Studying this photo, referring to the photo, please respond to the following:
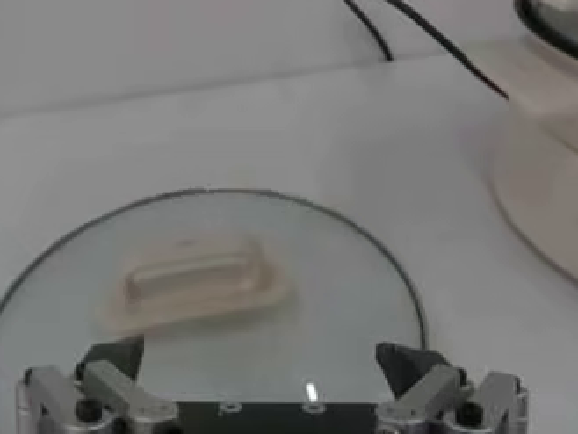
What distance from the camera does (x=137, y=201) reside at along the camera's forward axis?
1.554 feet

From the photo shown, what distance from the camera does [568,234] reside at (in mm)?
381

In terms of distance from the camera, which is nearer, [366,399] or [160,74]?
[366,399]

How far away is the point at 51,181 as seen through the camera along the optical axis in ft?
1.636

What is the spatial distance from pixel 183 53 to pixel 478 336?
0.416m

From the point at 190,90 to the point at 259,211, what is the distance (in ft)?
0.793

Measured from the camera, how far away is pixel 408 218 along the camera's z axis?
0.450 meters

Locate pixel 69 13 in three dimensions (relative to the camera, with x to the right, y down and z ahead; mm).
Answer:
(-220, -204, 556)

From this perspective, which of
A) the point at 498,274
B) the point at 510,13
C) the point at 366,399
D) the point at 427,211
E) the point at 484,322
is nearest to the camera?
the point at 366,399

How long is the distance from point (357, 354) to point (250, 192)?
17.3cm

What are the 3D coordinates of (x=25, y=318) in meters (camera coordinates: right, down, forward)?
(-0.175, 0.068, 0.369)

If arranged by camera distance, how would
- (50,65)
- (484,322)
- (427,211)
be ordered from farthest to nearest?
(50,65), (427,211), (484,322)

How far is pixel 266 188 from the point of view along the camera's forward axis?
0.483 metres

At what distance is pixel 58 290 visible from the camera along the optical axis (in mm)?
388

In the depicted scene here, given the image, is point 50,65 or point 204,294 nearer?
point 204,294

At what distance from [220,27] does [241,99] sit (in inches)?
3.07

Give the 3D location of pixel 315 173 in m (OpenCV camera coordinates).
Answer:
(0.021, -0.037, 0.498)

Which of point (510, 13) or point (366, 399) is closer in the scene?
point (366, 399)

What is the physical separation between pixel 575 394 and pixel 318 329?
14.3cm

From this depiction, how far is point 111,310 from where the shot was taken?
13.16 inches

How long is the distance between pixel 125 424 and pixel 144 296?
0.190 meters

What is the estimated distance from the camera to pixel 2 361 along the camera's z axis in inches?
13.49

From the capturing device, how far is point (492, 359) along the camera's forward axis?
1.147 feet
